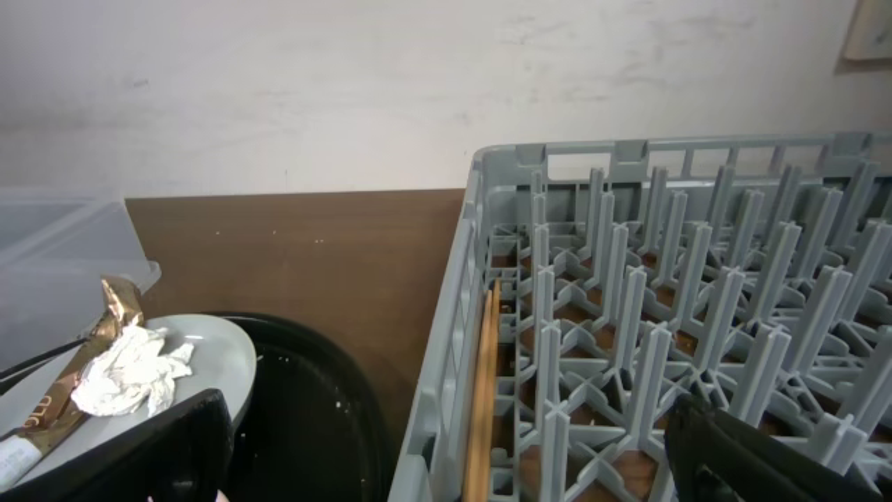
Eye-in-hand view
### Give the straight-line distance between the plate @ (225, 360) and the tool tip. Give it in centimetres. Answer in JSON.
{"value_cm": 30.7}

